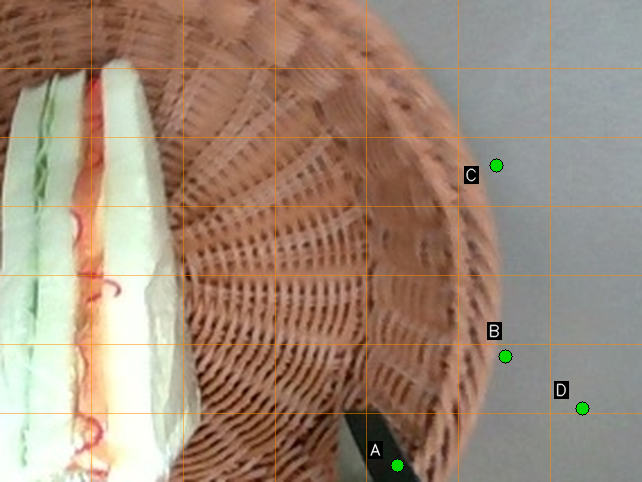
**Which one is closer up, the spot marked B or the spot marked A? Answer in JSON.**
{"answer": "spot marked A"}

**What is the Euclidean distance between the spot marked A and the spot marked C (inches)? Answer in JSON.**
{"answer_in": 9.4}

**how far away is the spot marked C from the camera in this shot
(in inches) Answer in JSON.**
{"answer_in": 14.1}

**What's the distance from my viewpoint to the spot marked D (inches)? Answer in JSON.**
{"answer_in": 15.7}

